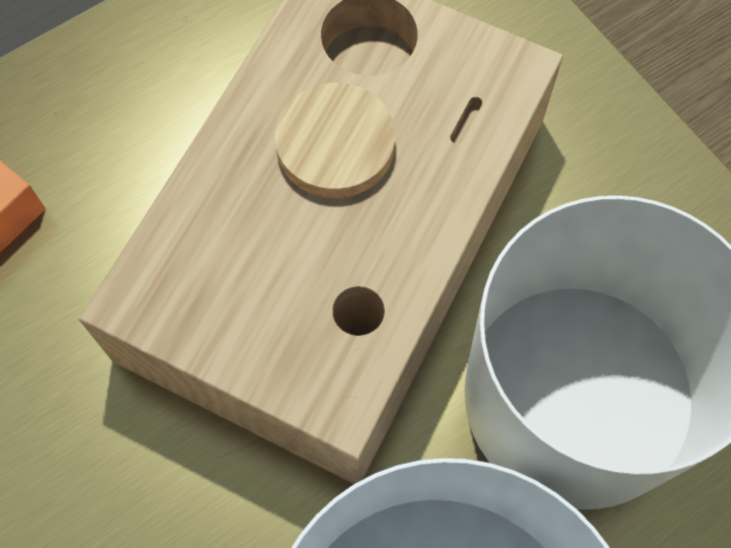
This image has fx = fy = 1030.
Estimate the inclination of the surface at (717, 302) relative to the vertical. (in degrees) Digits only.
1
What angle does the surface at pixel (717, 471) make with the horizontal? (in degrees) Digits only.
0
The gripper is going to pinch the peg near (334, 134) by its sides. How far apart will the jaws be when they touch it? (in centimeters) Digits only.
4
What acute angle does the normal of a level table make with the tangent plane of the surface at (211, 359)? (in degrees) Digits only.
90
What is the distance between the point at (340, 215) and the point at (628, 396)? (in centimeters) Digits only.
13
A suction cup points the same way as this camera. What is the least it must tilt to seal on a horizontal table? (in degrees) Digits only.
21
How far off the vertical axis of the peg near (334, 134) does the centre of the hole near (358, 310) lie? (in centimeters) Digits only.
7
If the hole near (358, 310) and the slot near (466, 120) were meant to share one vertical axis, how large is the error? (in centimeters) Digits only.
9
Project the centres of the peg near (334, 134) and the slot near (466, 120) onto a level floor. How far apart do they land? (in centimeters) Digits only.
5
